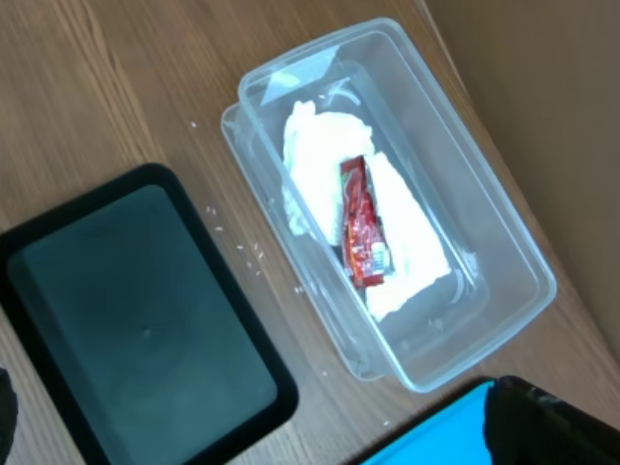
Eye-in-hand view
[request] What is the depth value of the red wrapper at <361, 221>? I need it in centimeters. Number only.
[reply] 51.0
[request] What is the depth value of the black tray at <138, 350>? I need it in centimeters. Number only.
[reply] 44.7
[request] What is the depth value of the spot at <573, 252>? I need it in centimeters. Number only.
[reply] 61.1
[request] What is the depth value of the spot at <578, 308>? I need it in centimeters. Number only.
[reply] 62.5
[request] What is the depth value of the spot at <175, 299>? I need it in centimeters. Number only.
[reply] 46.6
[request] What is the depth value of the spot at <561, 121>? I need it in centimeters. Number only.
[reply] 54.6
